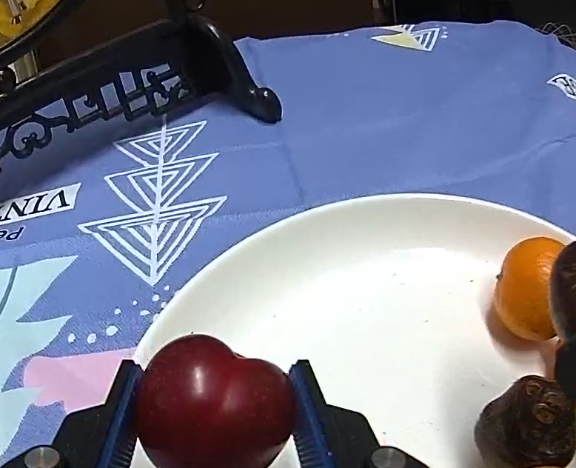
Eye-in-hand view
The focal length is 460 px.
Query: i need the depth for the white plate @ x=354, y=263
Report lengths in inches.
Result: 9.1 in
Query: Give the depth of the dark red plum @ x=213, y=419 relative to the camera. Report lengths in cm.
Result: 9.3 cm
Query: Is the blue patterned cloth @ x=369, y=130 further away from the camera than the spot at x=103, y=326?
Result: yes
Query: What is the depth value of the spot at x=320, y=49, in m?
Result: 0.497 m
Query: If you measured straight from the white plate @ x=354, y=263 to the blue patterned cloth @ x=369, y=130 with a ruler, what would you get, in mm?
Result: 165 mm
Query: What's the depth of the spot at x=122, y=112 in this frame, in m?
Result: 0.369 m
